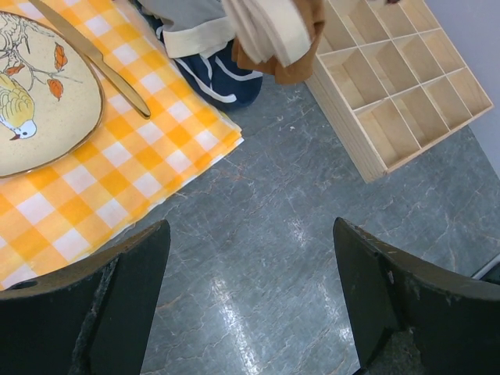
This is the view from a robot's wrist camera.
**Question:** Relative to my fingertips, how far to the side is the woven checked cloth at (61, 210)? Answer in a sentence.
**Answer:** It comes to 0.200 metres to the left.

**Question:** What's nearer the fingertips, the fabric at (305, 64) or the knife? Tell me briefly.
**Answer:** the fabric

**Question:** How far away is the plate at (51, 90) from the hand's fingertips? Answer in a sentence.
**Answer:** It measures 0.333 metres.

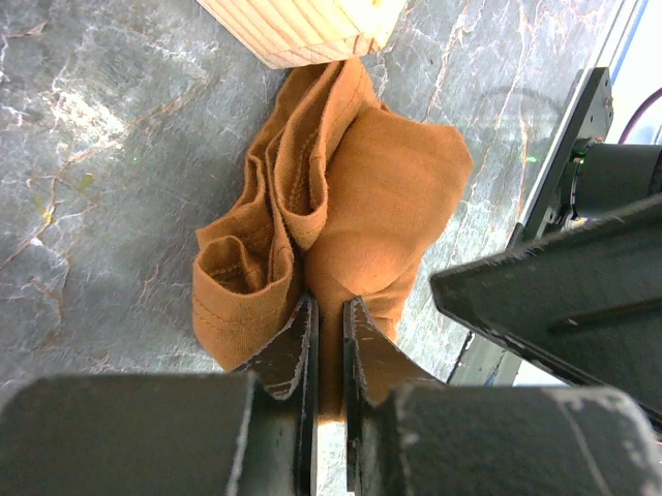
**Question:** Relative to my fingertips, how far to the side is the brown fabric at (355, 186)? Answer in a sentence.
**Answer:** It comes to 0.008 metres to the right.

